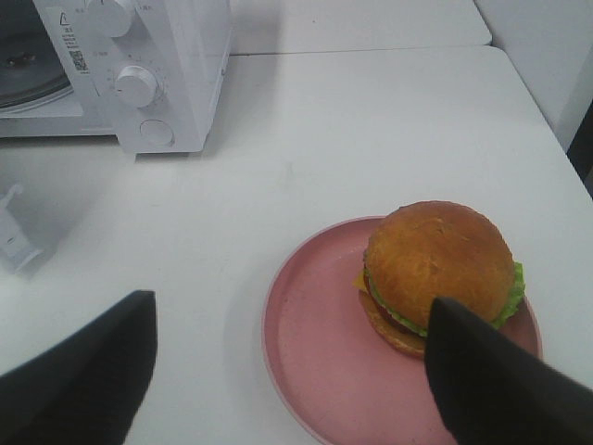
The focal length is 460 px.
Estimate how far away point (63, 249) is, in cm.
45.5
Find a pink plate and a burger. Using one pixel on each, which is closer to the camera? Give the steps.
Pink plate: pixel (315, 344), depth: about 36.0 cm
Burger: pixel (437, 276), depth: about 29.5 cm
Comparison: 29.5 < 36.0
Closer: burger
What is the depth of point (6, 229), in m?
0.428
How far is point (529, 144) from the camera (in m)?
0.508
